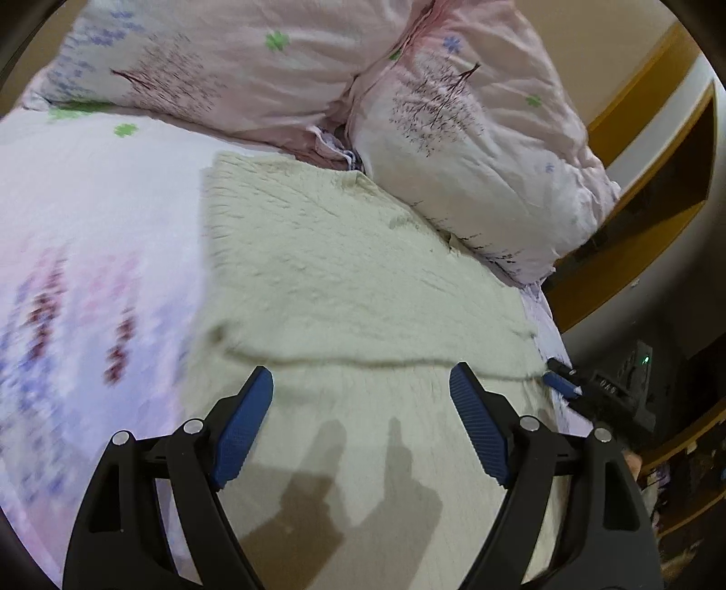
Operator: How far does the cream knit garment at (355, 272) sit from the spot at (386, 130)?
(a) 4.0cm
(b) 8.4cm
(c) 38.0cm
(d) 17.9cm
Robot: d
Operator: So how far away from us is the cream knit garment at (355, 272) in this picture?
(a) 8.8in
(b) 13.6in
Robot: a
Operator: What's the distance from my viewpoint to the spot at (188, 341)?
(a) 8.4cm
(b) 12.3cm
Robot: b
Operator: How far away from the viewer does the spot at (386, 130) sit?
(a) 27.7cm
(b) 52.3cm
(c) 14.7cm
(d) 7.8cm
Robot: a
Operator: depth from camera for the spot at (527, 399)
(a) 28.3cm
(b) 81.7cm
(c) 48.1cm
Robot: a
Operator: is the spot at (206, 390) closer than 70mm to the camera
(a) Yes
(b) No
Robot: b
